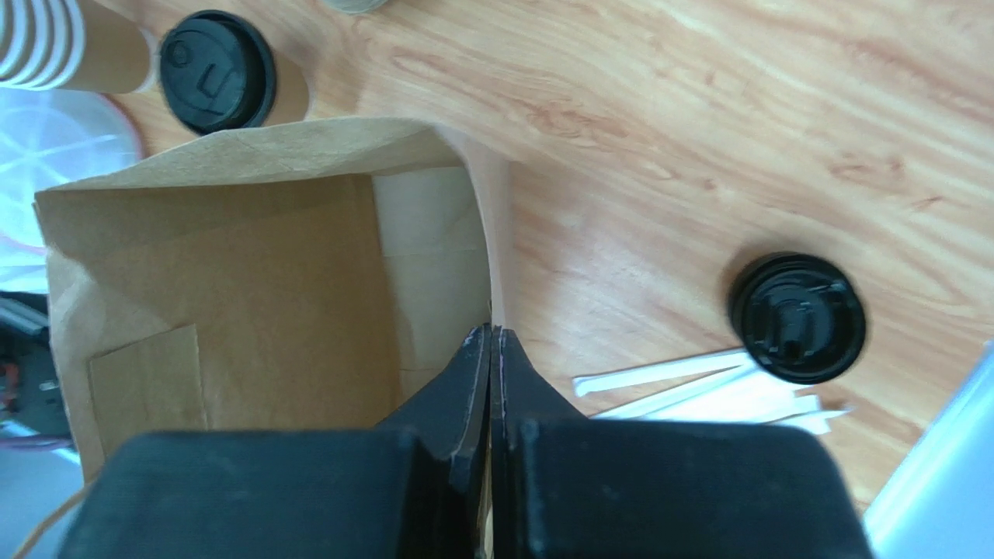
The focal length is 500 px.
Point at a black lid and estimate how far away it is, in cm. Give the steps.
Position in the image: (795, 307)
Opposite edges: (762, 258), (836, 376)
Apparent size = √((836 − 762)² + (376 − 258)²) = 139 px
Real size ≈ 9.9 cm
Distance from the camera = focal length × real size / apparent size = 500 × 9.9 / 139 = 35.6 cm
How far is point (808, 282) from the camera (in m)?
0.375
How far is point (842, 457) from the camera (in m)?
0.439
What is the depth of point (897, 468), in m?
0.435
